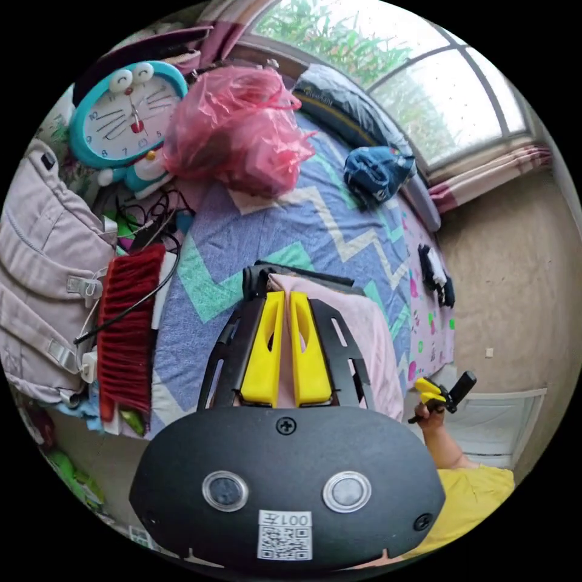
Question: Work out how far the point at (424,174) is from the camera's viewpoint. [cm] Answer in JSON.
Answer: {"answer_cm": 116.3}

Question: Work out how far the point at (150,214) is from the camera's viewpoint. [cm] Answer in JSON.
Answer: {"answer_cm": 25.1}

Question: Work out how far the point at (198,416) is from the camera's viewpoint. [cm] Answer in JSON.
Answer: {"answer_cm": 4.6}

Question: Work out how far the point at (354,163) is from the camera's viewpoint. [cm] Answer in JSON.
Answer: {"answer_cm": 50.7}

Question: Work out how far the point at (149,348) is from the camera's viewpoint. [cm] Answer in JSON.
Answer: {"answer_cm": 19.9}

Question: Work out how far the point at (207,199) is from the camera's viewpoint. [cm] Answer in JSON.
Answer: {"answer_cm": 29.5}

